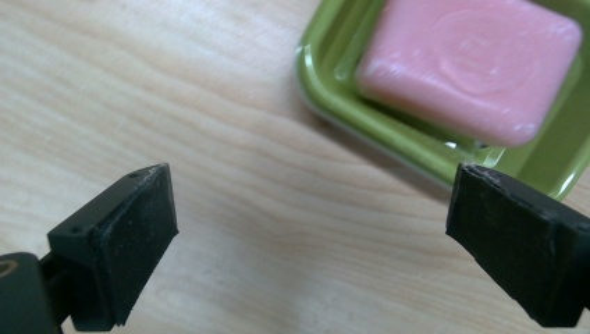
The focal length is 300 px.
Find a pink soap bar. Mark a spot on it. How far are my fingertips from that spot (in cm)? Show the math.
Where the fingertips would meet: at (318, 184), depth ≈ 11.2 cm
Pink soap bar: at (465, 61), depth ≈ 11.3 cm
Ahead = object depth - fingertip depth = 11.3 - 11.2 = 0.1 cm
Right of the fingertips ≈ 5.6 cm
Down from the fingertips ≈ -4.6 cm
Total distance = √(ahead² + right² + down²) = √(0.1² + 5.6² + (-4.6)²) = 7.2 cm
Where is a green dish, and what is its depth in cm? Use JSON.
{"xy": [547, 163], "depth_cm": 13.5}
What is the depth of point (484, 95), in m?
0.115
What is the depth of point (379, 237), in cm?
15.6
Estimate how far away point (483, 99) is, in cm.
11.5
